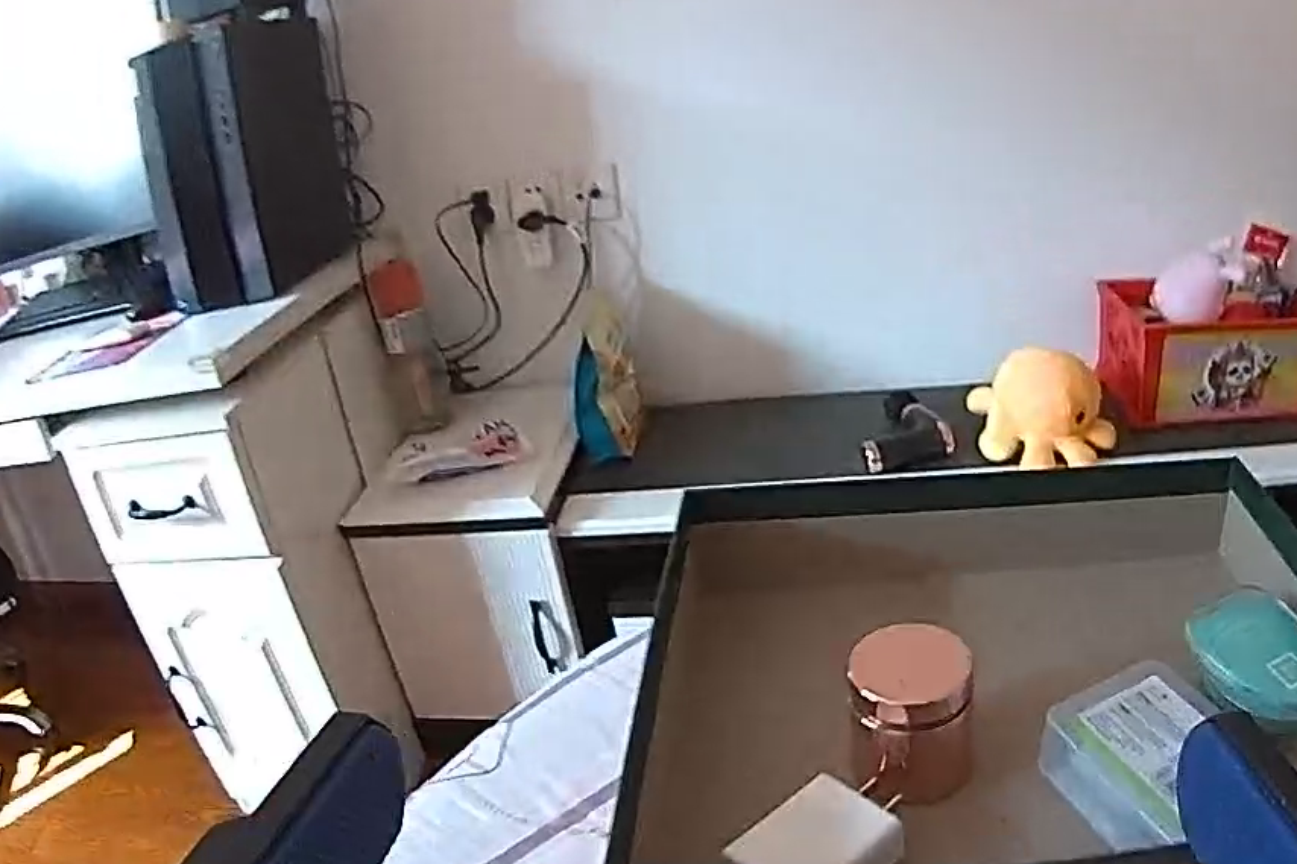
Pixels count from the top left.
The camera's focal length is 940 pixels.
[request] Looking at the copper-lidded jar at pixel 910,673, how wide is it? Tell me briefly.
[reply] Around 0.041 m, I'd say.
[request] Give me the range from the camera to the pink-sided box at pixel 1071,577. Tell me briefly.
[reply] I'd estimate 0.453 m.
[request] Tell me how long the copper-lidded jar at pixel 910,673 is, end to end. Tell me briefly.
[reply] 0.068 m, roughly.
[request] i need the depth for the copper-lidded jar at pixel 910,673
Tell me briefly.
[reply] 0.323 m from the camera.
